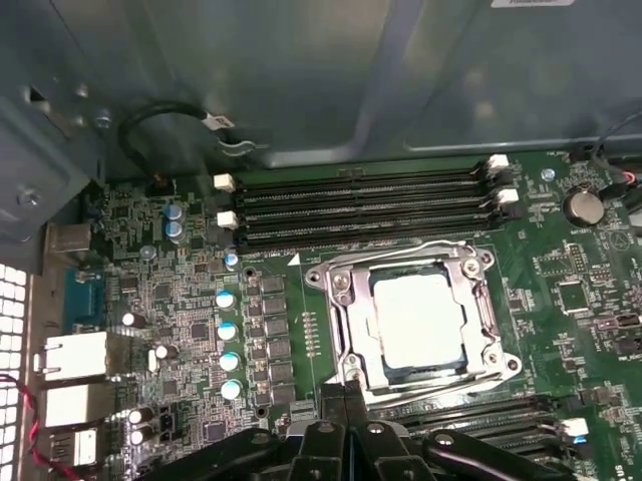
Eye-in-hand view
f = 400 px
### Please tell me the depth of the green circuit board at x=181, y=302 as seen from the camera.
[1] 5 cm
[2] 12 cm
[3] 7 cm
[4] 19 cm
[4]

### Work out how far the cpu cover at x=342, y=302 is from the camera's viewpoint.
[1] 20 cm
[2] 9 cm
[1]

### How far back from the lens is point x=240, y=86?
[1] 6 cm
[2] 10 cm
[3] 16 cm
[3]

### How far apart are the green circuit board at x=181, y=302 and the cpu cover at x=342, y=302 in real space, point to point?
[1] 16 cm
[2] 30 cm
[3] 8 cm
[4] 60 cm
[3]

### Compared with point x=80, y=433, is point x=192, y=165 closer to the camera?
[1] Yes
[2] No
[2]

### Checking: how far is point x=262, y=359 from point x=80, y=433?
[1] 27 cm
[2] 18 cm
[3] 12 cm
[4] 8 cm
[4]

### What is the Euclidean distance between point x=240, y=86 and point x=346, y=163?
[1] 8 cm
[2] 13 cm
[1]

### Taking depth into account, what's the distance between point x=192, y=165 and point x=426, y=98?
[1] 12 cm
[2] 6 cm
[1]

